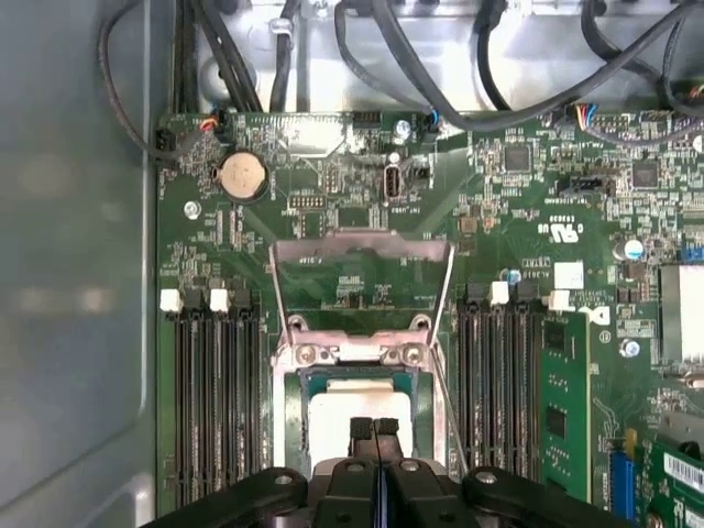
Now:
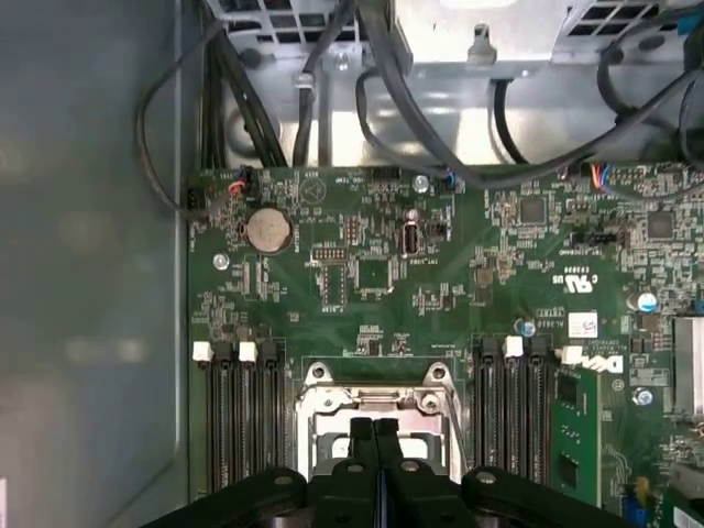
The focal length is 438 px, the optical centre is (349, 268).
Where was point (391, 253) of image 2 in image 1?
[371, 201]
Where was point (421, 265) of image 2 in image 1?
[403, 214]
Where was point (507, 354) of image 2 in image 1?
[493, 301]
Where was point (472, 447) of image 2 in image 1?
[457, 401]
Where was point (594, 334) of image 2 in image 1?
[580, 285]
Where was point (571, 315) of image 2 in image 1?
[557, 265]
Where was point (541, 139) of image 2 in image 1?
[524, 90]
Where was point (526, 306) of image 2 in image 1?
[511, 255]
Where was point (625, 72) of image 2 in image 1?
[608, 22]
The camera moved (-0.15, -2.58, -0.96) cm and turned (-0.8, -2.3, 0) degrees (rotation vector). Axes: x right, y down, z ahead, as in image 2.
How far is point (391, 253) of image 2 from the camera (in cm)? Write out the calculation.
Match in image 1: (371, 201)
Lens distortion: small
Corrected for the turn = (371, 201) rotated by (0.8, 2.3, 0) degrees = (389, 195)
Disparity in y = 195 − 253 = -58 px
Pixels from centre = 195 − 268 = -73 px
Depth = (focal length × move down − pixels from centre × move ahead) ÷ disparity = (438 × (-2.58) − (-73) × (-0.96)) ÷ (-58) = (-1130.04 − 70.08) ÷ (-58) = -1200.12 ÷ (-58) = 20.7 cm
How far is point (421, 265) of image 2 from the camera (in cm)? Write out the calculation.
Match in image 1: (403, 214)
Lens distortion: small
Corrected for the turn = (403, 214) rotated by (0.8, 2.3, 0) degrees = (421, 207)
Disparity in y = 207 − 265 = -58 px
Pixels from centre = 207 − 268 = -61 px
Depth = (focal length × move down − pixels from centre × move ahead) ÷ disparity = (438 × (-2.58) − (-61) × (-0.96)) ÷ (-58) = (-1130.04 − 58.56) ÷ (-58) = -1188.6 ÷ (-58) = 20.5 cm
